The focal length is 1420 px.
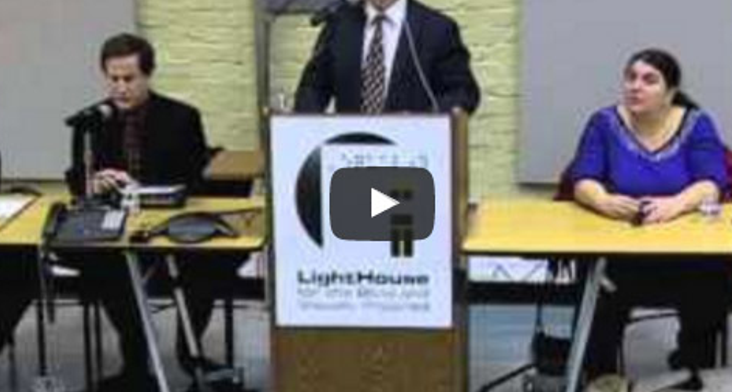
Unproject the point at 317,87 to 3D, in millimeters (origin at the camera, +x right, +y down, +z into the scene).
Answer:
(-150, -336, 4435)

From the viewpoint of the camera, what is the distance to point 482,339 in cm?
518

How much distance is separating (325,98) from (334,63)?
0.14 meters

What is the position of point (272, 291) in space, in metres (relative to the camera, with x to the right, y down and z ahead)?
(-0.26, 0.27, 4.00)

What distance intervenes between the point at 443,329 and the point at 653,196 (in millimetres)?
811

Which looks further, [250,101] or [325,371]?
[250,101]

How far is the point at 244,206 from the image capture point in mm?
4365

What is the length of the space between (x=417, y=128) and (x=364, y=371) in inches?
28.1

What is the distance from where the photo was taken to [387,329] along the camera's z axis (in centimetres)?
396

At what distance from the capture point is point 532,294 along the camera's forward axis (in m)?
5.61

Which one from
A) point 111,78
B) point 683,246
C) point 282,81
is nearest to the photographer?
point 683,246

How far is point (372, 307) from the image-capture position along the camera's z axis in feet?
12.9

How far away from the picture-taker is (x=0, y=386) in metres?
4.73

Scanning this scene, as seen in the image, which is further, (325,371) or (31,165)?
(31,165)

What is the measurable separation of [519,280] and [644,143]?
4.68ft

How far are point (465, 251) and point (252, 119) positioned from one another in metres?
1.84

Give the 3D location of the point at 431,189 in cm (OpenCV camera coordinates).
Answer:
(18, -2, 384)

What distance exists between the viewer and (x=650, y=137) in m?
4.32

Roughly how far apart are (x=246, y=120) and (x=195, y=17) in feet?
1.44

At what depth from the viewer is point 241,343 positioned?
5.21 meters

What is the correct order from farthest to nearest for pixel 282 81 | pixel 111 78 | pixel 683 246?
pixel 282 81, pixel 111 78, pixel 683 246

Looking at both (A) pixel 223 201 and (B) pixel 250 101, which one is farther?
(B) pixel 250 101

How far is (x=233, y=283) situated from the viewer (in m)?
4.65
